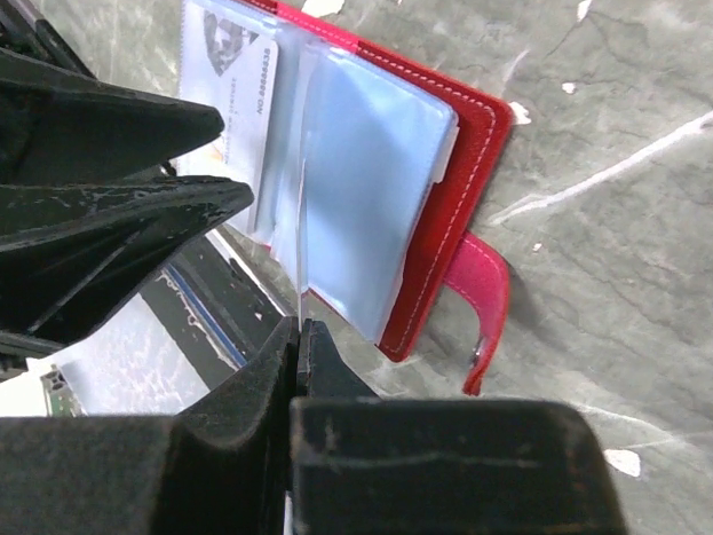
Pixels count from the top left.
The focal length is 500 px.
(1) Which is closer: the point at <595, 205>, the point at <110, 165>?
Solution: The point at <595, 205>.
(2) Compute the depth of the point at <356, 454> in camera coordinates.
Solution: 32 mm.
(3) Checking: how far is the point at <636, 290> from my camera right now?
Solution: 134 mm.
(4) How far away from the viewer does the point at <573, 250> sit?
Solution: 141 mm.
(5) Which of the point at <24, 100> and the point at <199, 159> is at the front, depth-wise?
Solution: The point at <24, 100>.
